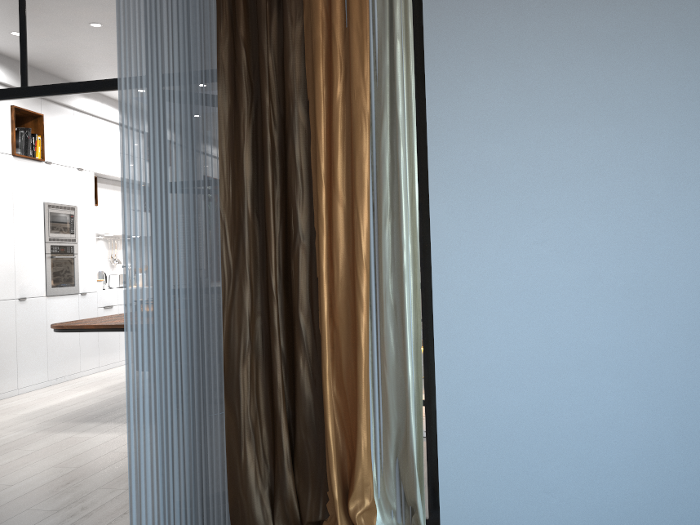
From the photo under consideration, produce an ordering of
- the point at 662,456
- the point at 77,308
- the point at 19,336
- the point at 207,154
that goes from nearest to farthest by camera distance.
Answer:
the point at 662,456
the point at 207,154
the point at 19,336
the point at 77,308

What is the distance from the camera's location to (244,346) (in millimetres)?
2967

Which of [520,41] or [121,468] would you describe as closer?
[520,41]

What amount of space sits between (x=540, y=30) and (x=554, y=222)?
777 mm

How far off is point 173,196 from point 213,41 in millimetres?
705

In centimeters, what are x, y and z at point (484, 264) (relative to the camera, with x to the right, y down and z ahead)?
(55, 1, 296)

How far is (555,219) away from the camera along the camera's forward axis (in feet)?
9.51

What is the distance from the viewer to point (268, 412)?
3.01 meters

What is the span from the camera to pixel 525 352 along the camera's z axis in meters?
2.93

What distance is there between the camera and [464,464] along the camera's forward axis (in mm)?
2983

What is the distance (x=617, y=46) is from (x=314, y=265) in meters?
1.49

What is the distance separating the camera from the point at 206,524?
3158 millimetres

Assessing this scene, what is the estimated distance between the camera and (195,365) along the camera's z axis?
3.17 metres

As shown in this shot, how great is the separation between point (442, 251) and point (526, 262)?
0.34 meters

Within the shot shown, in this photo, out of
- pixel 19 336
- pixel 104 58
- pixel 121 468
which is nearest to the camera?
pixel 104 58

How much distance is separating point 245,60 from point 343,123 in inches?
19.5

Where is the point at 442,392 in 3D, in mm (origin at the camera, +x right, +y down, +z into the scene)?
(383, 536, 2998)

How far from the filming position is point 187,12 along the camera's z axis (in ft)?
10.5

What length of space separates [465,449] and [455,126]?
1.33m

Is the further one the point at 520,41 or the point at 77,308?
the point at 77,308

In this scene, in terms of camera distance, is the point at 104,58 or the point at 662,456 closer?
the point at 662,456

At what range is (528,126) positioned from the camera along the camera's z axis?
2.92 meters

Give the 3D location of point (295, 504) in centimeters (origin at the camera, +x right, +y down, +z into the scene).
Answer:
(-22, 98, 295)
